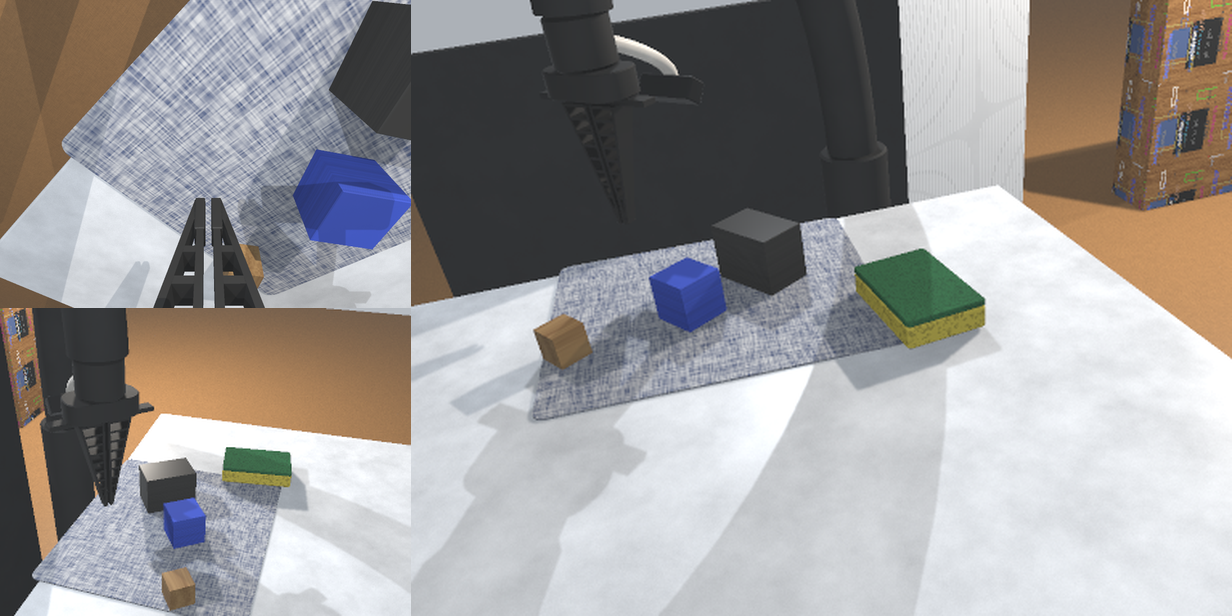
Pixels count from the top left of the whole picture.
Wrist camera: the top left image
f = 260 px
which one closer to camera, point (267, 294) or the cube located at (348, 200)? The cube located at (348, 200) is closest.
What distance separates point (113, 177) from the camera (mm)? It's 205 mm away.
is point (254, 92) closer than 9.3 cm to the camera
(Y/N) N.
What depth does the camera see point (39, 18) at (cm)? It's roughly 72.3 cm from the lens.
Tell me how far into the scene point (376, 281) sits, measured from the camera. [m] About 0.281 m.
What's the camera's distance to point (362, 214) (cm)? 15.9 cm, roughly.
